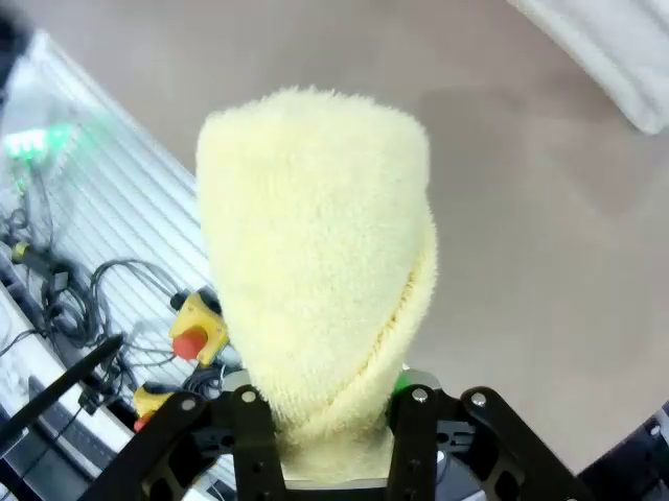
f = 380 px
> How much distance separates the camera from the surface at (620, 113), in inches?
About 9.8 in from the camera.
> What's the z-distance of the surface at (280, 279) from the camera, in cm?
I'd say 9.5 cm.
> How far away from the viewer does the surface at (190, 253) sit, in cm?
52.4 cm.
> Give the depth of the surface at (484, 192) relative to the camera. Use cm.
Roughly 29.7 cm from the viewpoint.
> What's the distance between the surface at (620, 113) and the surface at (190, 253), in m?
I get 0.551 m.
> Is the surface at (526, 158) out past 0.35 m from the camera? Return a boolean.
False
